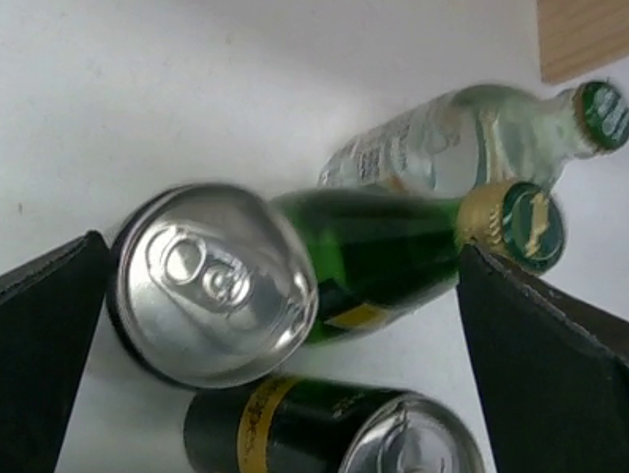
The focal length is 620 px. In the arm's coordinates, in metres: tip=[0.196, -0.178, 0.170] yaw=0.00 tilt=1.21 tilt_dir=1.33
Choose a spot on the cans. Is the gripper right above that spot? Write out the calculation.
Cans: pixel (215, 285)
Going straight down, the gripper lands at: (245, 263)
Gap right in the picture ~ -0.009 m
Gap up in the picture ~ -0.006 m
Picture right, in the arm's axes = (cos(yaw), sin(yaw)) = (cos(0.00), sin(0.00)) = (1.000, 0.000)
Picture up, in the arm's axes = (-sin(yaw), cos(yaw)) = (0.000, 1.000)
Move = gap right * picture right + gap up * picture up = -0.009 * (1.000, 0.000) + (-0.006) * (0.000, 1.000) = (-0.009, -0.006) m
New position = tip + move = (0.196, -0.178) + (-0.009, -0.006) = (0.187, -0.184) m
Length of the move = sqrt((-0.009)**2 + (-0.006)**2) = 0.011 m
Lined up (within 0.02 m)? 0.011 < 0.02, so yes
